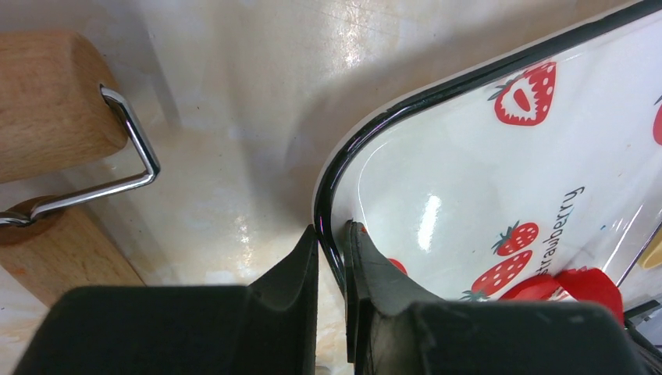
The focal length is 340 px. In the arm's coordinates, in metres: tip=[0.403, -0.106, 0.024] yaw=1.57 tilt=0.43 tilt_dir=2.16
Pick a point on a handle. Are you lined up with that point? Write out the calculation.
Handle: at (61, 129)
Where the gripper would land: (332, 224)
Offset right in the picture ≈ -0.069 m
Offset up in the picture ≈ 0.074 m
Picture right, in the arm's axes = (cos(yaw), sin(yaw)) = (cos(1.57), sin(1.57)) = (0.001, 1.000)
Picture up, in the arm's axes = (-sin(yaw), cos(yaw)) = (-1.000, 0.001)
Move = offset right × picture right + offset up × picture up = -0.069 × (0.001, 1.000) + 0.074 × (-1.000, 0.001) = (-0.074, -0.069) m
Goal = tip + move = (0.403, -0.106) + (-0.074, -0.069) = (0.329, -0.175) m
Distance to move = √((-0.074)² + (-0.069)²) = 0.101 m
Lined up (within 0.02 m)? 0.101 ≥ 0.02, so no
